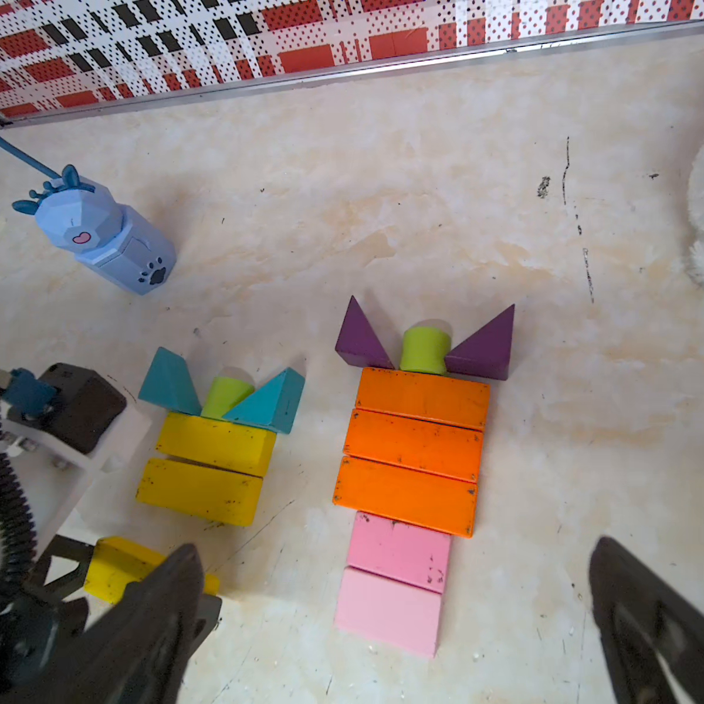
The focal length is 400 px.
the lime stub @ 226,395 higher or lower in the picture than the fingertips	higher
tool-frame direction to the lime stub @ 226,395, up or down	down
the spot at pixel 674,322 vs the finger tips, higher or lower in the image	higher
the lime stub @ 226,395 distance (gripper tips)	24.0 cm
